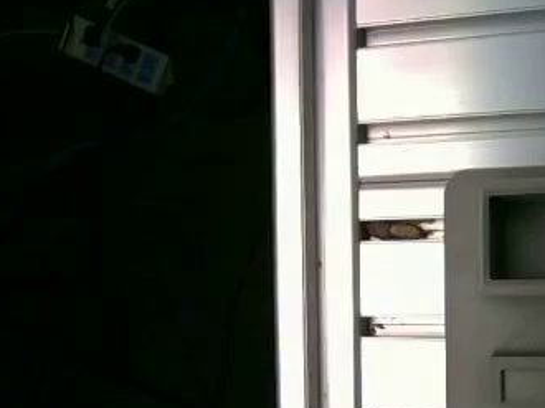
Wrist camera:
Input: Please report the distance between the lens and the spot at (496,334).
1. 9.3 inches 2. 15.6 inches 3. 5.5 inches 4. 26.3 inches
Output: 1
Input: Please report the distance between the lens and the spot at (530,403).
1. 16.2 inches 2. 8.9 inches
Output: 2
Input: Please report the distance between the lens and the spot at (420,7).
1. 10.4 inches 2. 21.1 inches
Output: 1
